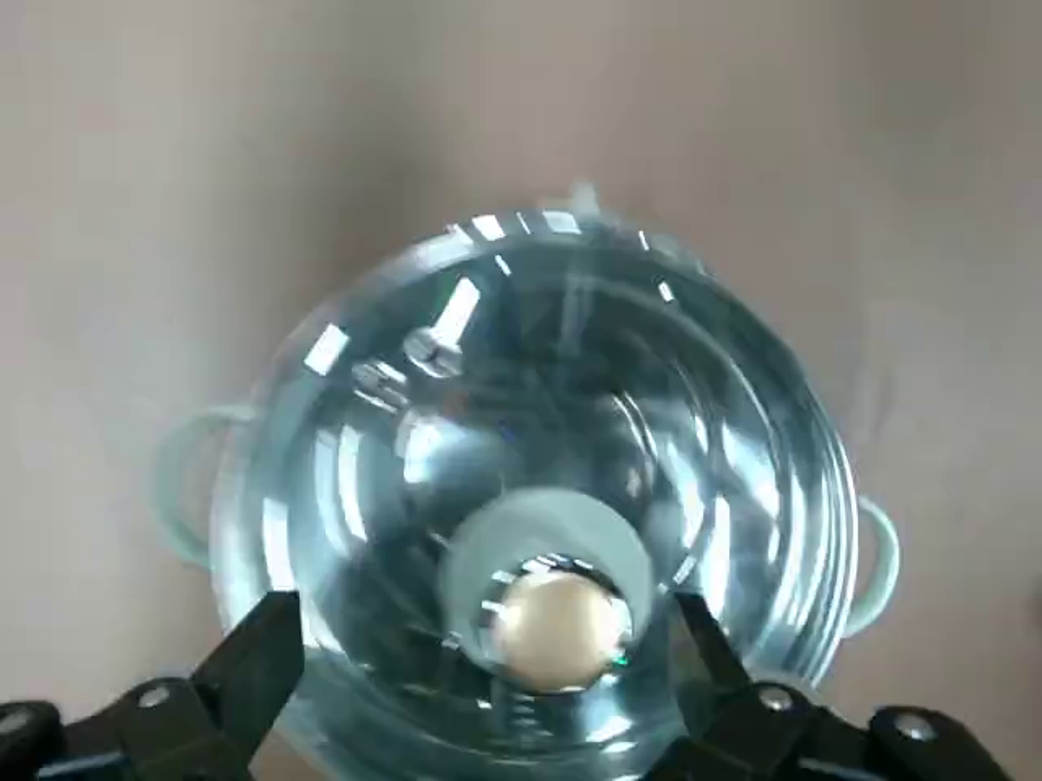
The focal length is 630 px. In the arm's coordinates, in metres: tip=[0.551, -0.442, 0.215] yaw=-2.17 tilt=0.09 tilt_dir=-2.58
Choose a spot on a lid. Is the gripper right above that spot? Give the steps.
Lid: pixel (538, 435)
Spot straight below the gripper: (489, 554)
Error right in the picture ≈ 0.023 m
Error up in the picture ≈ 0.014 m
Picture right, in the arm's axes = (cos(yaw), sin(yaw)) = (cos(-2.17), sin(-2.17)) = (-0.564, -0.826)
Picture up, in the arm's axes = (-sin(yaw), cos(yaw)) = (0.826, -0.564)
Move = error right × picture right + error up × picture up = 0.023 × (-0.564, -0.826) + 0.014 × (0.826, -0.564) = (-0.001, -0.027) m
New position = tip + move = (0.551, -0.442) + (-0.001, -0.027) = (0.550, -0.469) m
Distance to move = √((-0.001)² + (-0.027)²) = 0.027 m
Lined up (within 0.02 m)? 0.027 ≥ 0.02, so no
